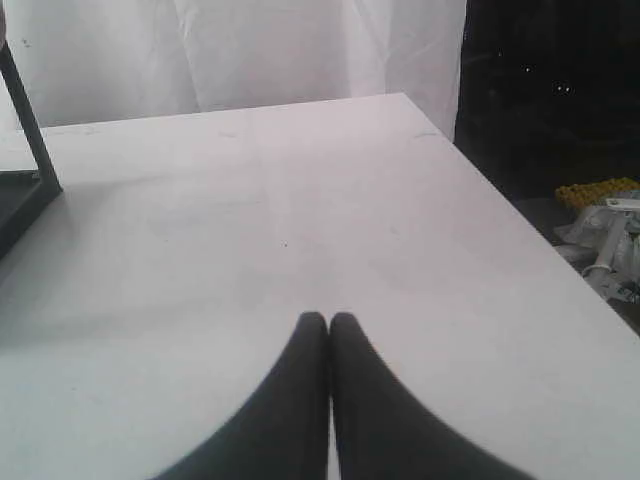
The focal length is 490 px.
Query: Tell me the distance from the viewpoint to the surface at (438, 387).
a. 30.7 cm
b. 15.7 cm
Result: a. 30.7 cm
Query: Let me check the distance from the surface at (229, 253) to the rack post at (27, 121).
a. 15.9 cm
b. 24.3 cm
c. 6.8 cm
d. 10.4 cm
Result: b. 24.3 cm
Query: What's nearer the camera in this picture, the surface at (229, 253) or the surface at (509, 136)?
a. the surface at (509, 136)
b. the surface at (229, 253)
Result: b. the surface at (229, 253)
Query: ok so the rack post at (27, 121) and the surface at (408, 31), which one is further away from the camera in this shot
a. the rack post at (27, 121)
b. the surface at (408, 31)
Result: b. the surface at (408, 31)
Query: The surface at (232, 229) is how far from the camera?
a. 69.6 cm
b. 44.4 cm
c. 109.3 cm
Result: b. 44.4 cm
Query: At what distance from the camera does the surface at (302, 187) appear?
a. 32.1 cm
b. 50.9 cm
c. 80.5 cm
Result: b. 50.9 cm
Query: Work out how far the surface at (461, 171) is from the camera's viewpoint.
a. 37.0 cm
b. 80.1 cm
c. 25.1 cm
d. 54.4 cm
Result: d. 54.4 cm
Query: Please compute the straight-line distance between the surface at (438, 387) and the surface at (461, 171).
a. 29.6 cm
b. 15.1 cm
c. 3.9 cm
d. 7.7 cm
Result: a. 29.6 cm
